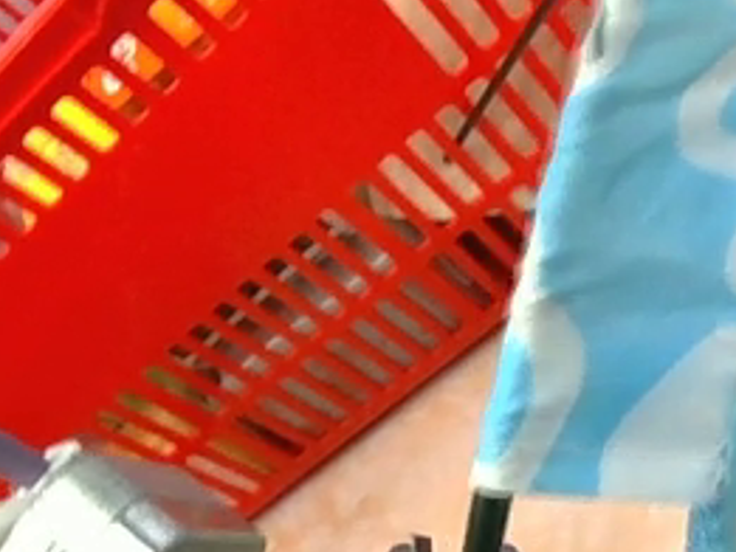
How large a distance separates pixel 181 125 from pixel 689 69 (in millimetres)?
310

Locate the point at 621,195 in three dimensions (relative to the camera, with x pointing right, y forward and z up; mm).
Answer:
(26, 113, 8)

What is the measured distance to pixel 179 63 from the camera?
1.279 feet

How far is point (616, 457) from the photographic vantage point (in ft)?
0.382

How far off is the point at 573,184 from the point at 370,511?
40.0 cm

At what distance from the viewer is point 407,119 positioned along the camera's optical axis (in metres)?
0.419

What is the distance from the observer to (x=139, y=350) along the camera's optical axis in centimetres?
46.6

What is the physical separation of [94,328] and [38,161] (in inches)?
3.02

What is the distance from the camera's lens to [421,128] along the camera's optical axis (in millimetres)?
423

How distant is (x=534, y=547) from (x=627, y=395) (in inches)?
12.15

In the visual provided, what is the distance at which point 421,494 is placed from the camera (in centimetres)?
47.6

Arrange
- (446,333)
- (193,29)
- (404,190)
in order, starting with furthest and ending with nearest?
(446,333) → (404,190) → (193,29)

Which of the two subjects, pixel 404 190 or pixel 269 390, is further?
pixel 269 390

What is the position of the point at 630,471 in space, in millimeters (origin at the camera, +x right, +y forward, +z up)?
(29, 117, -21)

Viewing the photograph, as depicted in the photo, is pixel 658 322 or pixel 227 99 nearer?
pixel 658 322

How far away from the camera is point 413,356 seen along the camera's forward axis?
1.632 ft

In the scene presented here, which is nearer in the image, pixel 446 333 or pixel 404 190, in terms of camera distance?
pixel 404 190

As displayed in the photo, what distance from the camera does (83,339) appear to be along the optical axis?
0.456 m

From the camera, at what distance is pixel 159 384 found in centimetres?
48.2

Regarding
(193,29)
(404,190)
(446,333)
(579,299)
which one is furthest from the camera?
(446,333)

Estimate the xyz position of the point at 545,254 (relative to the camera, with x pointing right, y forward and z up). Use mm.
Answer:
(18, 112, 2)

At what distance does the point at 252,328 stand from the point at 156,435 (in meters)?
0.070

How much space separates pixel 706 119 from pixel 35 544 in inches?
4.59
